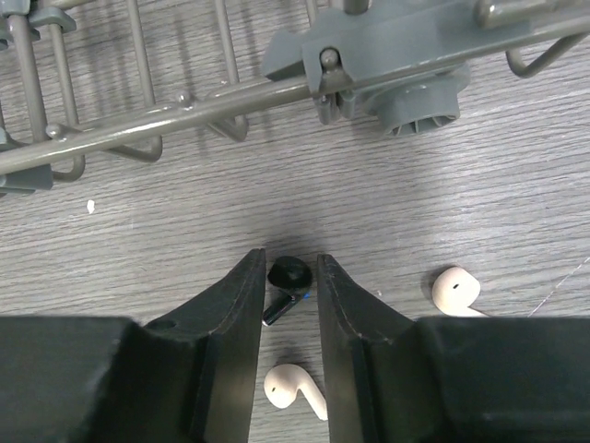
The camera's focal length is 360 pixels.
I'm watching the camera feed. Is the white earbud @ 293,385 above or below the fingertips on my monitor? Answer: The white earbud @ 293,385 appears below the fingertips in the image.
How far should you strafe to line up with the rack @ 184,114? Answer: It's 0.019 m to the left.
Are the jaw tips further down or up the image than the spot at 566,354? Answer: In the image, the jaw tips appear further up.
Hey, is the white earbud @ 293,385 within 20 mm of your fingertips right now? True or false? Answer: False.
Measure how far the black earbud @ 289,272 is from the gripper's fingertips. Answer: Approximately 0.005 m.
